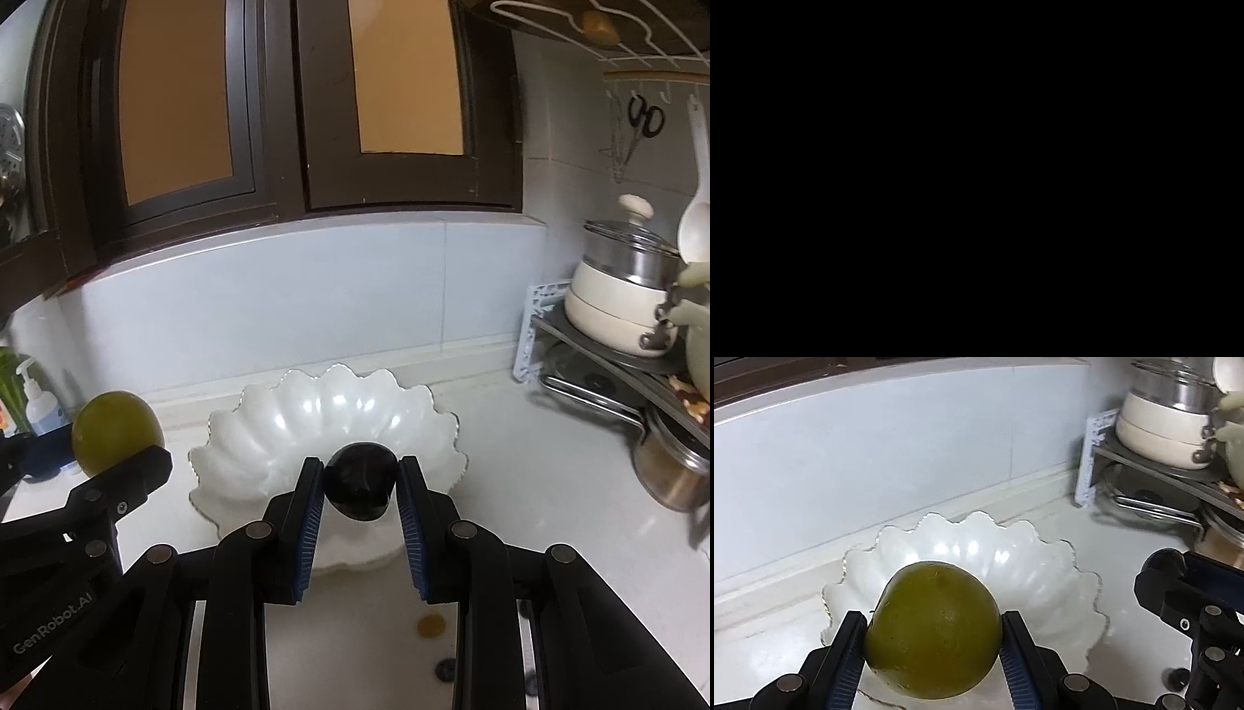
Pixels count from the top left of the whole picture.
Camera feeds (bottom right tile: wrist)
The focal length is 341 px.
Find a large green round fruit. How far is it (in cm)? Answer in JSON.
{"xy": [933, 629], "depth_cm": 9.2}
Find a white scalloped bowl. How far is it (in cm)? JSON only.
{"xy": [1047, 555], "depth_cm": 39.0}
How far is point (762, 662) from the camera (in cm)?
33.9
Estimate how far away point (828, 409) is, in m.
0.342
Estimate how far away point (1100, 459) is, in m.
0.530
